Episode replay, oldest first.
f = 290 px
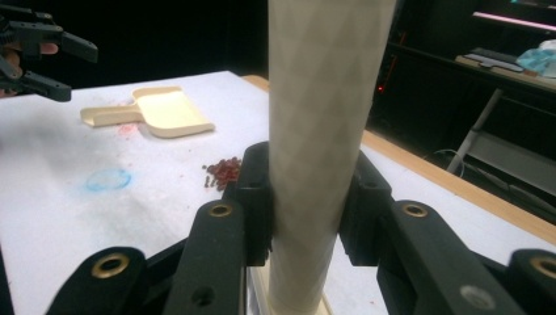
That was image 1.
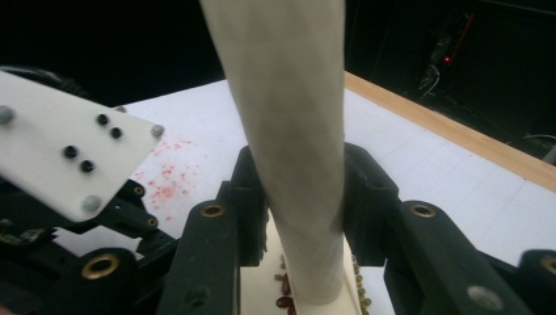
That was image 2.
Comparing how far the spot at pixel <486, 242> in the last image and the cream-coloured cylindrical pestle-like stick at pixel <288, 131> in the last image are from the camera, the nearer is the cream-coloured cylindrical pestle-like stick at pixel <288, 131> in the last image.
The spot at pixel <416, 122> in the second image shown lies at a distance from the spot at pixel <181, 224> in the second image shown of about 37 cm.
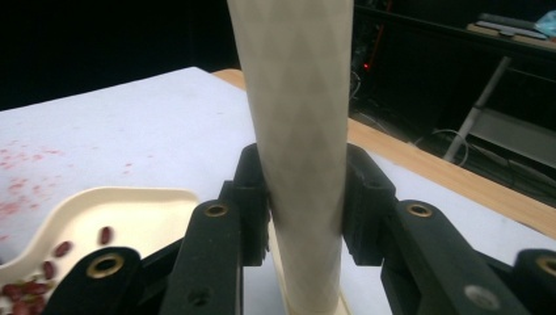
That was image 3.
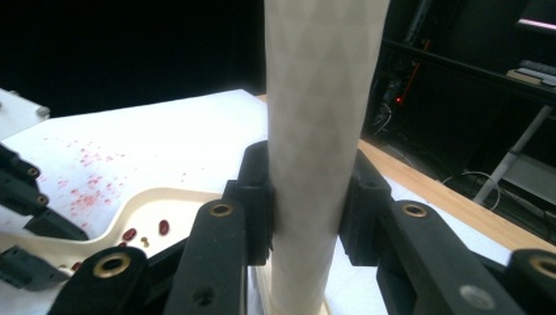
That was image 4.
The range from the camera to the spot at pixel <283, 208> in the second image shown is 8 cm.
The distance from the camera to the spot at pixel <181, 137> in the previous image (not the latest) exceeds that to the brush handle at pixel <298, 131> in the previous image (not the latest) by 28 cm.
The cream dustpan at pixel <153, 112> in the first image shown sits 51 cm from the camera.
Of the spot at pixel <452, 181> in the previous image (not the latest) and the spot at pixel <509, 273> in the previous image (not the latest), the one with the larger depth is the spot at pixel <452, 181> in the previous image (not the latest).
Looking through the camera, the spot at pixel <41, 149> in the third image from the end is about 9 cm away.
